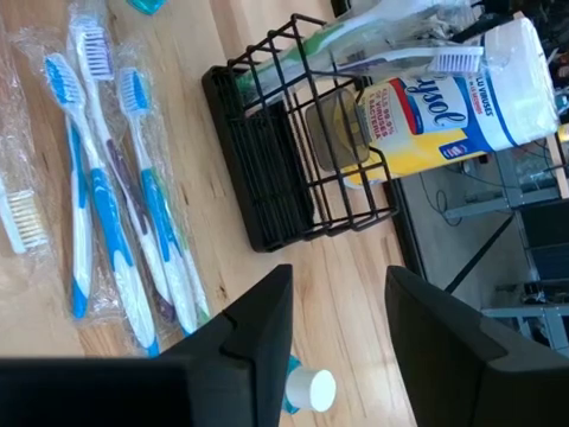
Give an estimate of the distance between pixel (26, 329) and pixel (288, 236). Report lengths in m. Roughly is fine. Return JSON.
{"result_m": 0.19}
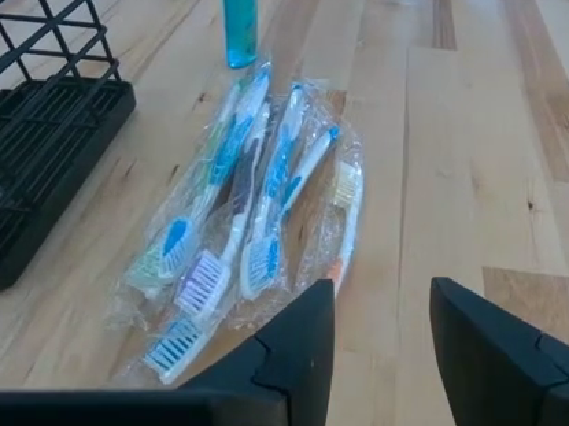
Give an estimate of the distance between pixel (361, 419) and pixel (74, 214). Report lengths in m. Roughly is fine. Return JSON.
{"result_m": 0.18}
